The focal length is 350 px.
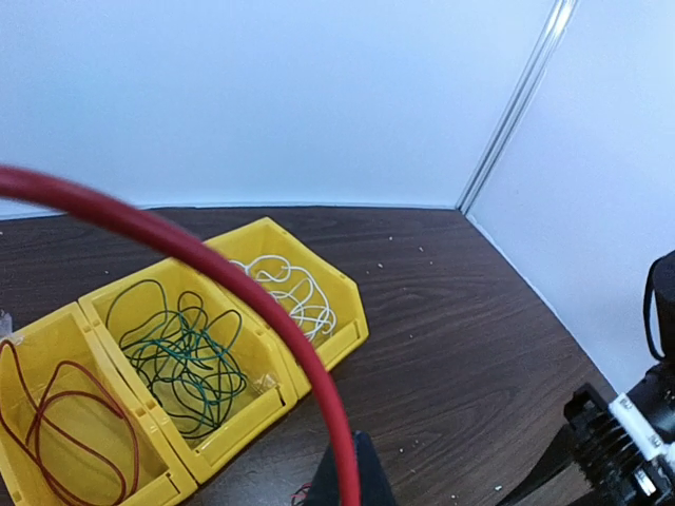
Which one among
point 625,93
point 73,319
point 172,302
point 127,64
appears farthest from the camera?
point 625,93

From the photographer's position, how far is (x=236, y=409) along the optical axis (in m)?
0.305

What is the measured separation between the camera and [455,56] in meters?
0.551

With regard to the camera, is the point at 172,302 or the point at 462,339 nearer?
the point at 172,302

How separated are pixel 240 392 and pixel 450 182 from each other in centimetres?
65.8

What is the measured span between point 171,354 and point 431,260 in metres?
0.445

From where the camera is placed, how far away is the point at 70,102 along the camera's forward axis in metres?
0.343

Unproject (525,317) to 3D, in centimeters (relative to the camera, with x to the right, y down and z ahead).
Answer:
(31.7, 9.6, 56.7)

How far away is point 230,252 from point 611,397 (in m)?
0.645

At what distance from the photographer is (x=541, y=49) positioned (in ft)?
1.928

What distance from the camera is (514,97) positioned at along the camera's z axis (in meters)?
0.669

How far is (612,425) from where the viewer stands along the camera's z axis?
116 millimetres

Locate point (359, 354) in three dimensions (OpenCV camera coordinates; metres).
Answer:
(0.015, 0.106, 0.405)

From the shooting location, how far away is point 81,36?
29.5cm

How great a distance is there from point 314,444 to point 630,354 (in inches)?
23.52

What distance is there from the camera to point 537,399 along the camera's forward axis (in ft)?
1.399

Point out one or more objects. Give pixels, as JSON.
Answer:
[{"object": "white cable", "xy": [287, 295]}, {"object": "thick-looking red strand", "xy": [211, 264]}, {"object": "green cable", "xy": [179, 353]}]

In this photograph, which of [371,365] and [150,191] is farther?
[150,191]
